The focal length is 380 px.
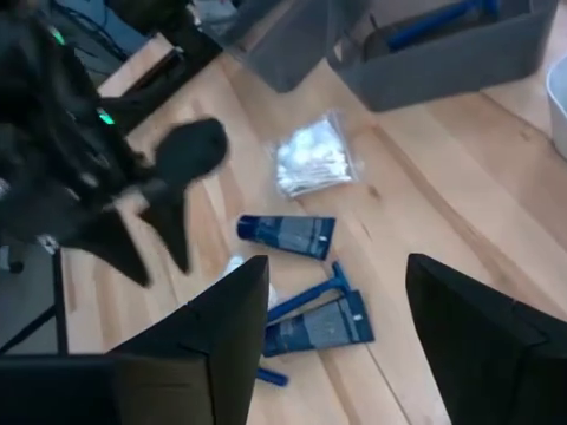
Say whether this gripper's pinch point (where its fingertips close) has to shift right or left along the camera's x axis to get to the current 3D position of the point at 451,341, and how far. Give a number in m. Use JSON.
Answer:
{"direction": "right", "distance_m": 0.018}

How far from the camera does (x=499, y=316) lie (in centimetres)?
6.6

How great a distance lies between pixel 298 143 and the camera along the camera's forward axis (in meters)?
0.422

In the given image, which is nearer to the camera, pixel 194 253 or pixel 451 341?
pixel 451 341

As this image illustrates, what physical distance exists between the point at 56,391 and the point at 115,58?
1.788 m

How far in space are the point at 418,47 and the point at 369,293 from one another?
218 mm

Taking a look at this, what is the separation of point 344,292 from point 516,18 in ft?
0.868

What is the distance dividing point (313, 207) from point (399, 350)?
0.553ft

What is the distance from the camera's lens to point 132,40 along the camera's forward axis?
1.633m

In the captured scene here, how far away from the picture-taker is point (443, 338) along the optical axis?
0.082 metres

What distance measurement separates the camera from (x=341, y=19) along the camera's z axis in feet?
1.374

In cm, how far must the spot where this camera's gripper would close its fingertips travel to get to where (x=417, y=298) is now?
2.1

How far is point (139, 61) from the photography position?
0.723 meters

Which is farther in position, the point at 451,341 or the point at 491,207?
the point at 491,207

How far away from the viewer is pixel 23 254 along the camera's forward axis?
2.396m

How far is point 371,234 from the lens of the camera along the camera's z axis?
0.367 meters

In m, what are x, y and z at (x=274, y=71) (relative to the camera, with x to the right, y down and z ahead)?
(-0.010, -0.169, 0.461)

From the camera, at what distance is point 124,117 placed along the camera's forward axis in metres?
0.632

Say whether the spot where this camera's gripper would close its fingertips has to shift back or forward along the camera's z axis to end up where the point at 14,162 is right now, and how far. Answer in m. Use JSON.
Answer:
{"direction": "forward", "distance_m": 0.122}

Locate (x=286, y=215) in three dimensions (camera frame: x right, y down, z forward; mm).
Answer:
(4, 3, 427)

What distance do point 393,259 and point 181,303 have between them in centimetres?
25.5

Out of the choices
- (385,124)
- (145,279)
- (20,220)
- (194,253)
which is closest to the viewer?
(20,220)

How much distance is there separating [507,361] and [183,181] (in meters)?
0.247

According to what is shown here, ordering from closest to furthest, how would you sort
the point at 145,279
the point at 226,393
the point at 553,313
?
1. the point at 226,393
2. the point at 553,313
3. the point at 145,279

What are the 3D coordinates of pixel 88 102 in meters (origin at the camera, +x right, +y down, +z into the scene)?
(-0.136, -0.077, 0.275)

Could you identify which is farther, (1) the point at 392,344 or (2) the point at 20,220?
(1) the point at 392,344

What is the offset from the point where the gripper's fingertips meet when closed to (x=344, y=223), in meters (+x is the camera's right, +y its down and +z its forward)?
(0.044, -0.007, 0.279)
